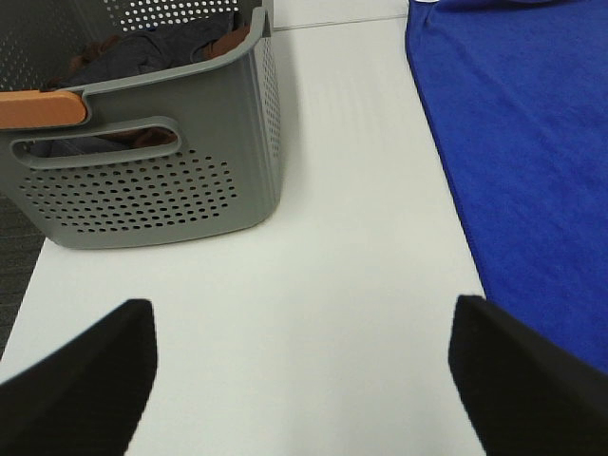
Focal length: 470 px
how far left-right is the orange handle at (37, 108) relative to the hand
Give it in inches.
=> 6.6 inches to the left
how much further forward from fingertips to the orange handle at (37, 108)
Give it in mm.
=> about 207 millimetres
